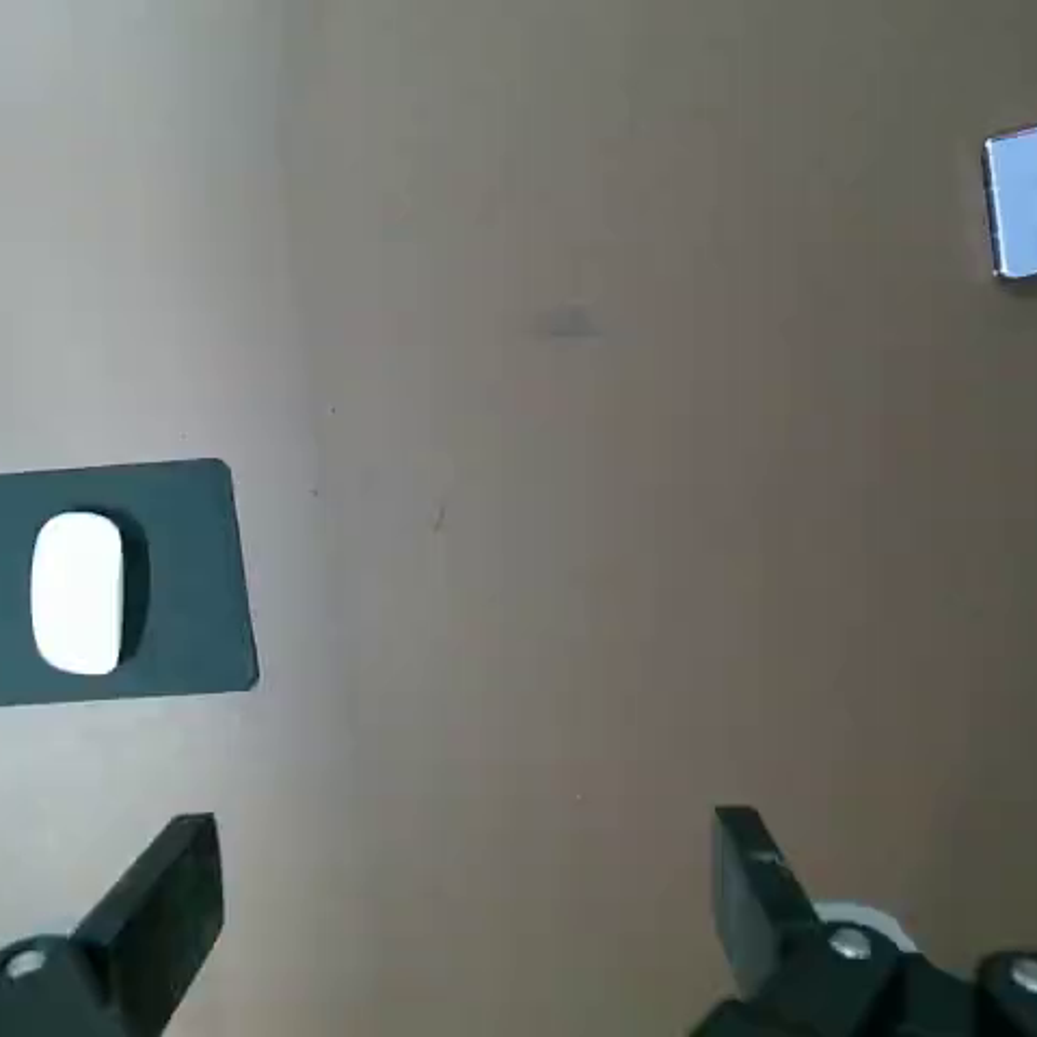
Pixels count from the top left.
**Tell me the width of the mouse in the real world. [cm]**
~6.1cm

